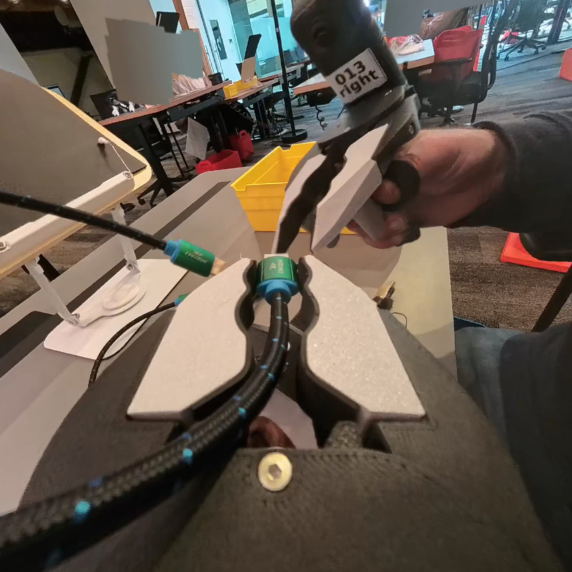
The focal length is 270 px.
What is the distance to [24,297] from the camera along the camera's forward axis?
2.001 metres

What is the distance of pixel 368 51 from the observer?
0.192 meters

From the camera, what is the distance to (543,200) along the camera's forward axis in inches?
9.52

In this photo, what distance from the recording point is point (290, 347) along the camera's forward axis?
0.279 m

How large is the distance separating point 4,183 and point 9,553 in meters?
0.444

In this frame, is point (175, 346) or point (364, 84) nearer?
point (175, 346)

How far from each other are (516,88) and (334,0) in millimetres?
4734

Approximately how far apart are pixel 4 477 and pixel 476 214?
0.527m

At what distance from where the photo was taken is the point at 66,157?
377 millimetres

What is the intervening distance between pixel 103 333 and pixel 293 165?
20.11 inches

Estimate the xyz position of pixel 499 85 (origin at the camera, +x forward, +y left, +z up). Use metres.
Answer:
(3.606, -2.743, 2.603)

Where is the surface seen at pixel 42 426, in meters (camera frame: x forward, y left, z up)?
(0.309, 0.286, -0.164)

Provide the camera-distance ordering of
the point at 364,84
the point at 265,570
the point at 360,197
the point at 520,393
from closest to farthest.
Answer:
the point at 265,570
the point at 360,197
the point at 364,84
the point at 520,393

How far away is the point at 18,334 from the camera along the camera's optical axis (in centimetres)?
45.8

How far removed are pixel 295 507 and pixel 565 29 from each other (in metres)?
7.100

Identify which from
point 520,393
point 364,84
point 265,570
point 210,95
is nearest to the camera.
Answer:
point 265,570

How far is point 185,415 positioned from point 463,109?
406.5cm

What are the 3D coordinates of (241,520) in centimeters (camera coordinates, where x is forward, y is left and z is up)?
(4.4, 0.7, -3.7)

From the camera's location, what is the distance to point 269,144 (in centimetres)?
390.2

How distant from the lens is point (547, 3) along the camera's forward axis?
12.630 feet

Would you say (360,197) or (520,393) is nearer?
(360,197)

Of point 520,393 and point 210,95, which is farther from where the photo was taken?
point 210,95

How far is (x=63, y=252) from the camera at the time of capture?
249.9cm
